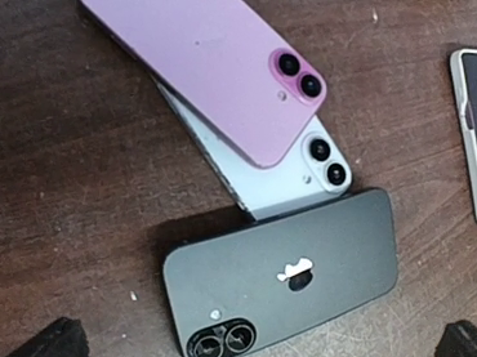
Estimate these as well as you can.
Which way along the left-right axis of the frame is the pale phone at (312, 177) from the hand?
right

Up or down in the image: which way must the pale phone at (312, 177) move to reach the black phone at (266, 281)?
down

